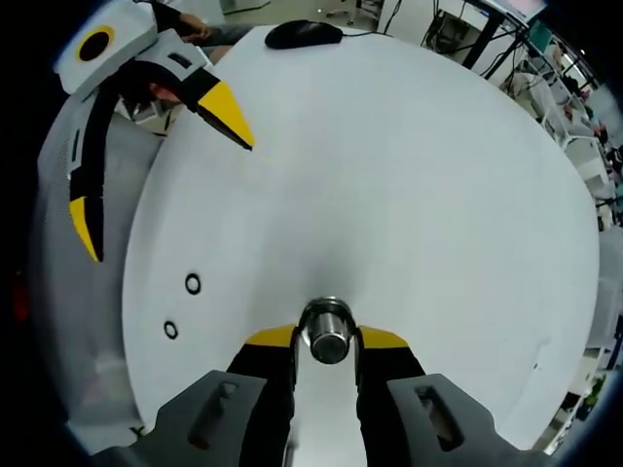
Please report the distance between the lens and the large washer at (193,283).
Measured from the camera, the large washer at (193,283) is 0.155 m away.
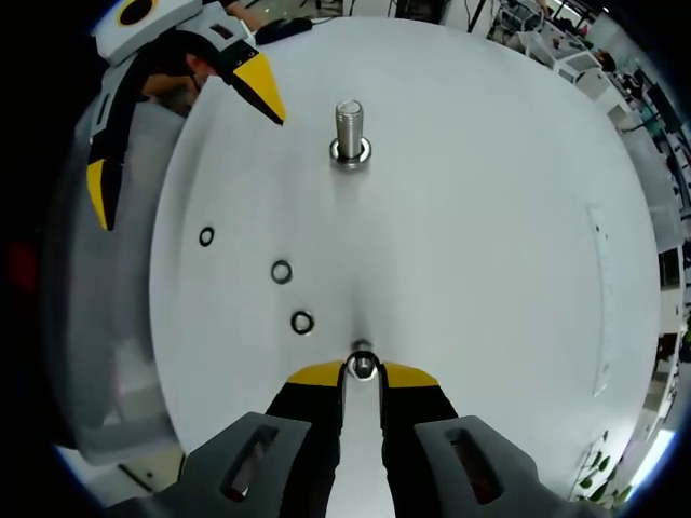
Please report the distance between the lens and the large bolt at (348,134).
Measured from the camera, the large bolt at (348,134) is 0.149 m away.
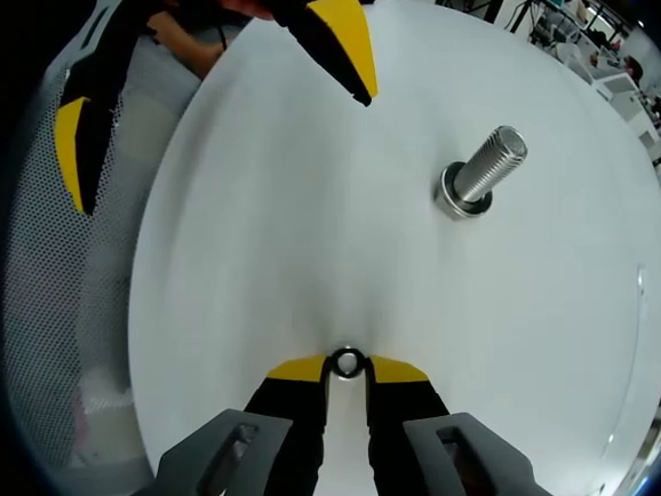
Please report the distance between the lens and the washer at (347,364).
Measured from the camera, the washer at (347,364) is 0.120 m away.
